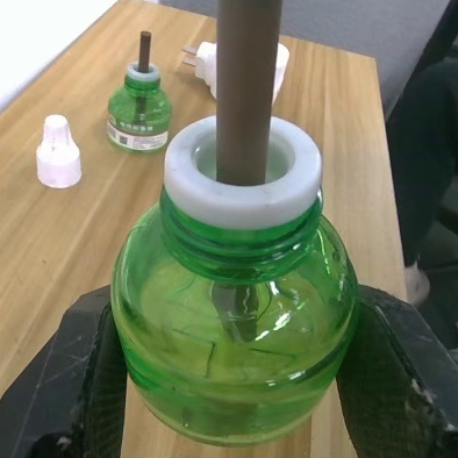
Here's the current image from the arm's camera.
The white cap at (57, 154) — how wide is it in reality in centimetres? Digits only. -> 2.3
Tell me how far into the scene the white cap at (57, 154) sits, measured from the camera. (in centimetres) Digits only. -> 25.3
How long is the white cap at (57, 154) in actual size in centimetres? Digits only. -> 4.0
